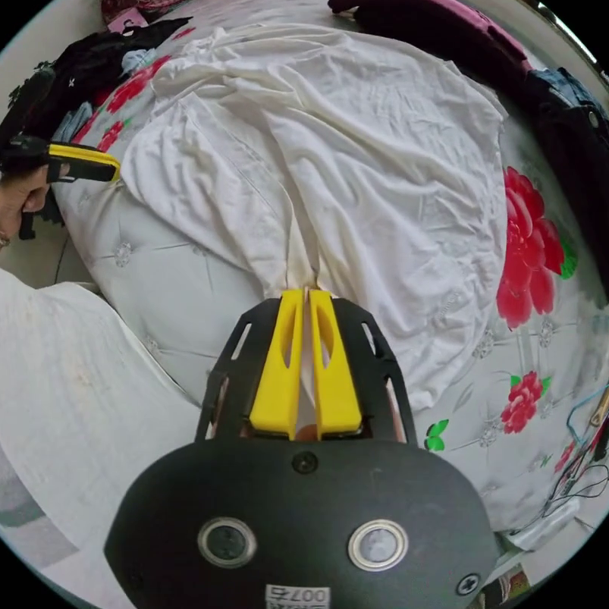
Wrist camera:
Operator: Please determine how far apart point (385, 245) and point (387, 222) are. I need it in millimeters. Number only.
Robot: 25
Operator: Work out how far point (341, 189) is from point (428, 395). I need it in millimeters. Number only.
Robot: 243
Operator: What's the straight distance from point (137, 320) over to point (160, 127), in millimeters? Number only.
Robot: 325
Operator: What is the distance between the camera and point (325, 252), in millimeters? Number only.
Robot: 206
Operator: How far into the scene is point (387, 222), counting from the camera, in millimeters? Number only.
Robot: 204
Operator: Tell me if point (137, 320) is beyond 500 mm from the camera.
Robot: No
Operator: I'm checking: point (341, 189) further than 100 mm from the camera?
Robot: Yes
